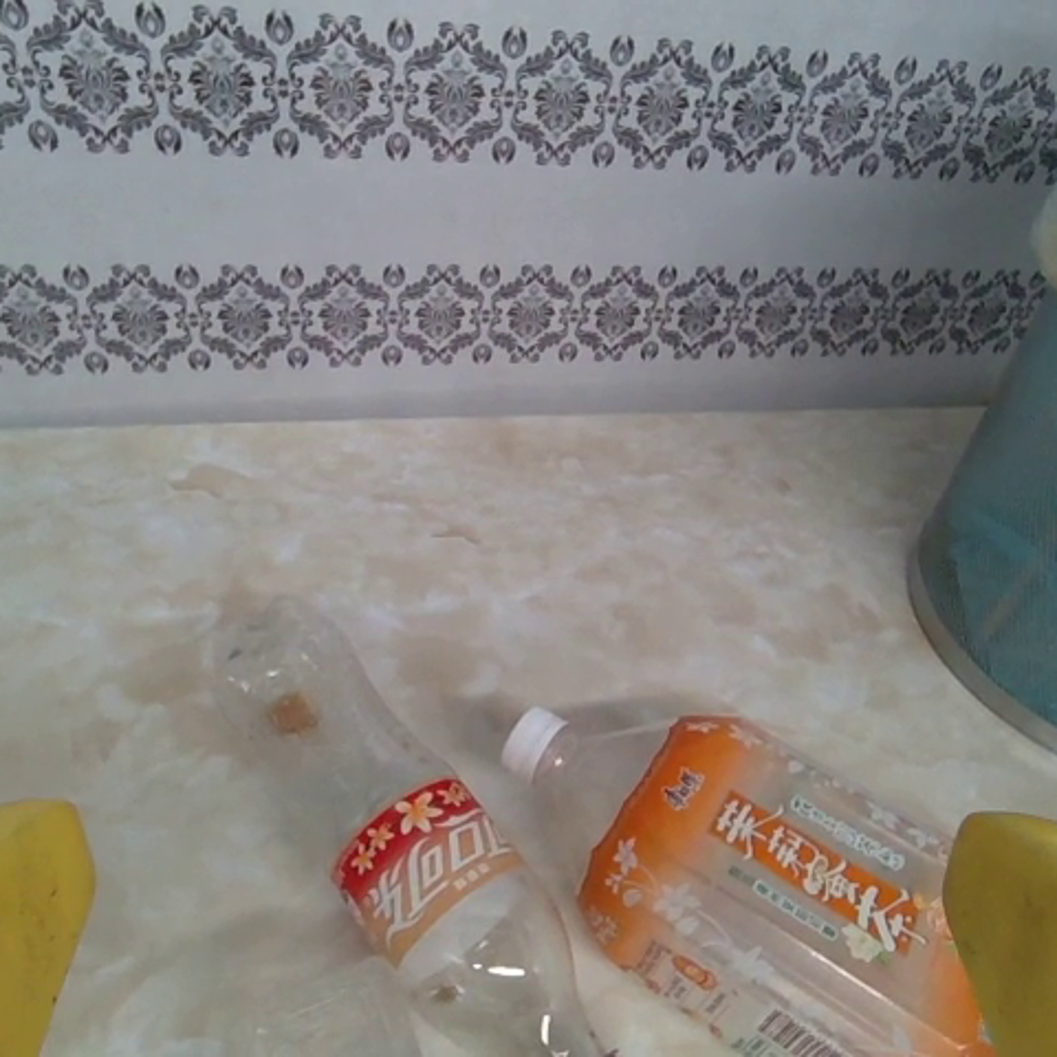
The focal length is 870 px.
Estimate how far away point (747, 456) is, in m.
0.599
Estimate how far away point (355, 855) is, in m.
0.312
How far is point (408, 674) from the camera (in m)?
0.435
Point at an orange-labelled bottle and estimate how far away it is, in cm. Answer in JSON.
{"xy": [791, 870], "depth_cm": 29.9}
